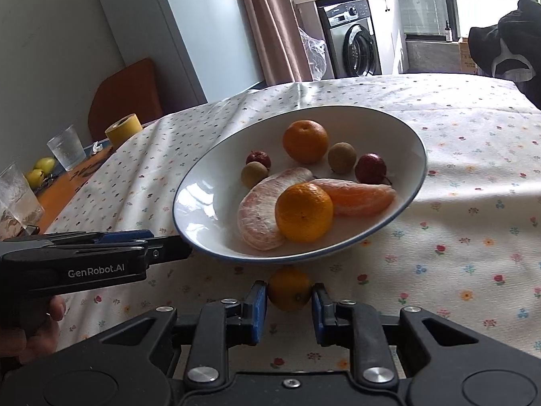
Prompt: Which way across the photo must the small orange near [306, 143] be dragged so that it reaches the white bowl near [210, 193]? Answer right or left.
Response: left

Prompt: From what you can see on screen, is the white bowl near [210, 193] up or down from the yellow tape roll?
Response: down

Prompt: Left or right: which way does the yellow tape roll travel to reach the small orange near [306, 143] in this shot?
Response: right

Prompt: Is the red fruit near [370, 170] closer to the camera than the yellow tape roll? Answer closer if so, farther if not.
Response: closer

